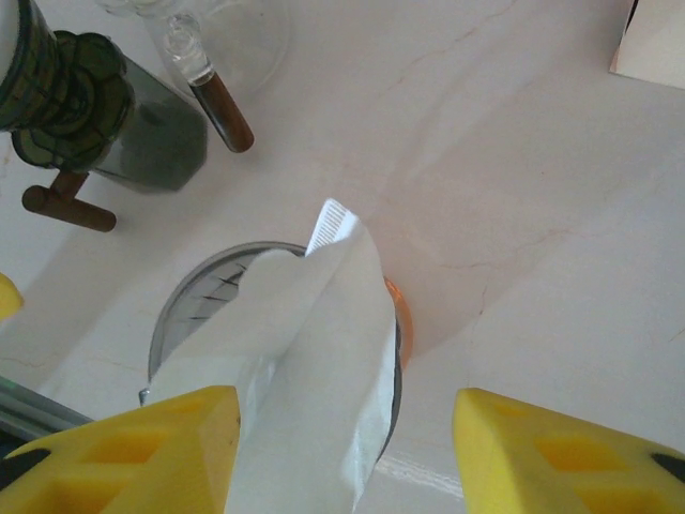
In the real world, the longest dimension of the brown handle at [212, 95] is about 5.7 cm.
